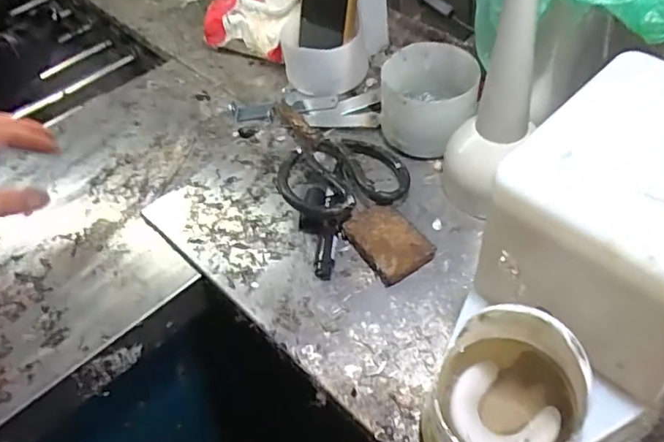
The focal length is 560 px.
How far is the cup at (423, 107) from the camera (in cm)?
51.0
